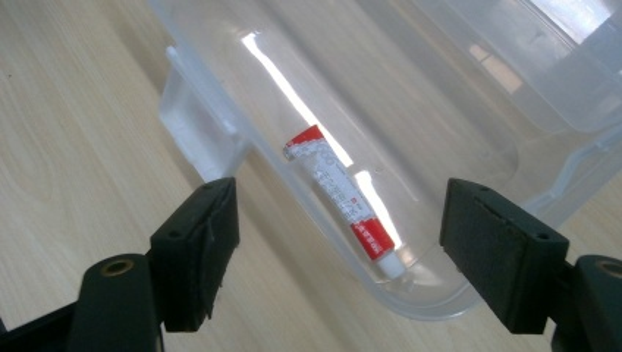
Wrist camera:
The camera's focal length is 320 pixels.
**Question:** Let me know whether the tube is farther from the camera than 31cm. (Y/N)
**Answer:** N

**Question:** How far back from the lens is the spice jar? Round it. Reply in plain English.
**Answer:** No spice jar in view, so I can't say.

